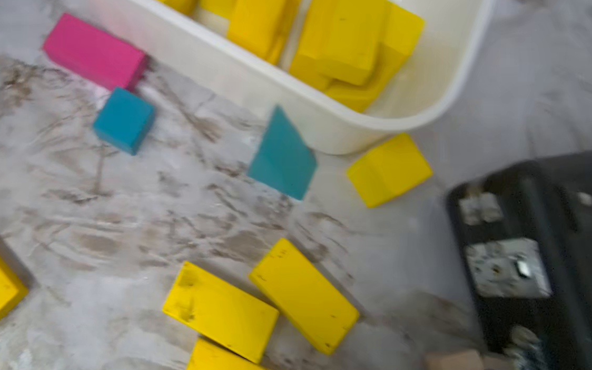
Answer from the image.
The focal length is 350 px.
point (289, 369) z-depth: 8.2 inches.
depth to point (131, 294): 7.5 inches.
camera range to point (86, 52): 8.1 inches.
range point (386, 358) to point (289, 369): 2.4 inches.
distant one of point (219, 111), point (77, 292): Point (219, 111).
